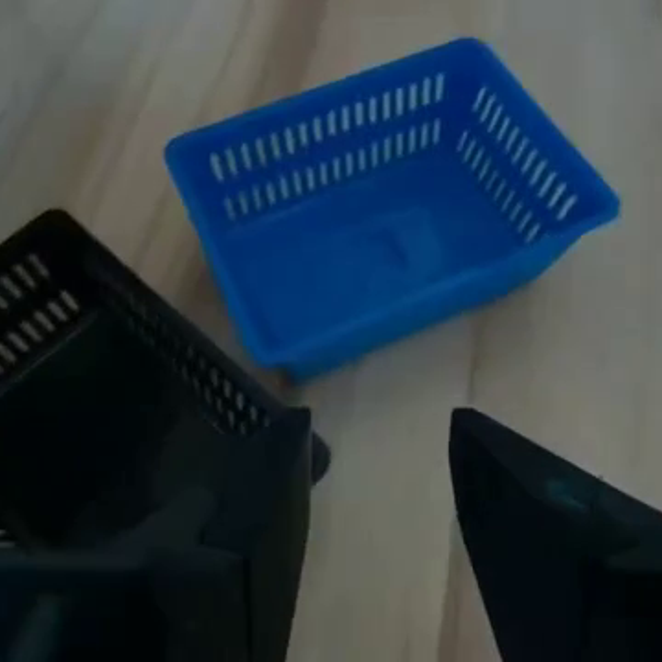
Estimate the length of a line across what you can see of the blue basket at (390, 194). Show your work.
Real size ~ 15.1 cm
Edges: (214, 269), (552, 125)
Apparent size = sqrt((552 - 214)**2 + (269 - 125)**2) = 367 px
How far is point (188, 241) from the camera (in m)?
0.296
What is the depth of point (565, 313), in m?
0.276
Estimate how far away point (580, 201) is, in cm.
24.1
